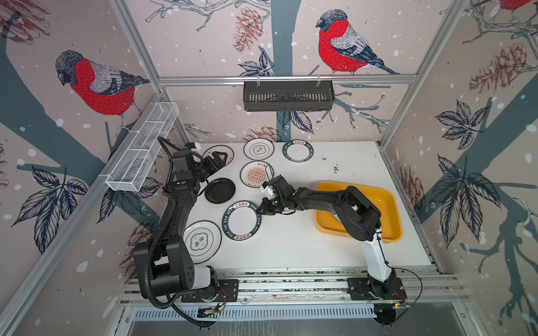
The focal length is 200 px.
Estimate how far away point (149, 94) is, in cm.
92.0
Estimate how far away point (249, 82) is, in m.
0.934
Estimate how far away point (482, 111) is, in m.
0.642
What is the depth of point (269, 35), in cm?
83.5
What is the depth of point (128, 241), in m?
0.777
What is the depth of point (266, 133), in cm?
122.3
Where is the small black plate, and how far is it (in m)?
(219, 191), 1.003 m
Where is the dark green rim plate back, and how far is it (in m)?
(297, 151), 1.189 m
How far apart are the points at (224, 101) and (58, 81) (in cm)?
61.4
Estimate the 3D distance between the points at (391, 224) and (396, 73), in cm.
69.1
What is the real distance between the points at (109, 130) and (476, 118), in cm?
122.9
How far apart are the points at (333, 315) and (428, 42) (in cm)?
111.7
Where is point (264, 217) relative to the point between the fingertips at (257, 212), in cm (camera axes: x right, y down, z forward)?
3.2, 2.8, 1.7
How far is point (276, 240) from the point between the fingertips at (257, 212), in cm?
15.0
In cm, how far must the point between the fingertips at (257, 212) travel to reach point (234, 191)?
16.5
